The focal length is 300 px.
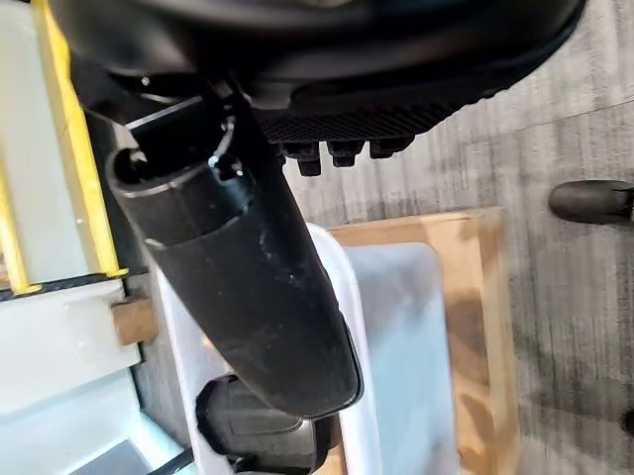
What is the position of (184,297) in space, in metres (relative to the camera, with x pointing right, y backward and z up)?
(-0.030, -0.069, -0.012)

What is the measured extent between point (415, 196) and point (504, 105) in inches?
8.85

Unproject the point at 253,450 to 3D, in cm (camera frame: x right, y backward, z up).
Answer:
(-9.5, -46.5, -31.7)

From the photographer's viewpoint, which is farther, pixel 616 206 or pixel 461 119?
pixel 461 119

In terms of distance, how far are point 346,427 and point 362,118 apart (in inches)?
11.43

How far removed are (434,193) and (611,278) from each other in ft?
1.05

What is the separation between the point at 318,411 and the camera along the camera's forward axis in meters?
0.09

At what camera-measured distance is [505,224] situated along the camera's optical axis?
56.0 cm

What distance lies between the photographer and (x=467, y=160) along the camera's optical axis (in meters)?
0.59

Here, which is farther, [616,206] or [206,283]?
[616,206]

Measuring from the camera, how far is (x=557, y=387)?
0.54m

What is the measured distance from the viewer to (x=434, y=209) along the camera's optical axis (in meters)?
0.64

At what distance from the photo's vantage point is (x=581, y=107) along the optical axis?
472 mm

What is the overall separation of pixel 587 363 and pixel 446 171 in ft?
1.38

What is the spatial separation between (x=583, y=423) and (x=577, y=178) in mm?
427

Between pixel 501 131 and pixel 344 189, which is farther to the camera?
pixel 344 189

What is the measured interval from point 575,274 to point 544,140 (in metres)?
0.23

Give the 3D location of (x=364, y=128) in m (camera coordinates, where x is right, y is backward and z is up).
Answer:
(0.012, -0.072, 0.029)

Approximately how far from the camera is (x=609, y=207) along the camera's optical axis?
0.46 meters

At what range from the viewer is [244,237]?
0.06 m

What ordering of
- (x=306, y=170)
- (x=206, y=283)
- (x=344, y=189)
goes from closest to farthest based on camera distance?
(x=206, y=283) < (x=306, y=170) < (x=344, y=189)

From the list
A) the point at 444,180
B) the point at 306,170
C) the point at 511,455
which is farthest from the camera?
the point at 444,180

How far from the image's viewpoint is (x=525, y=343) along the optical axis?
56.2cm
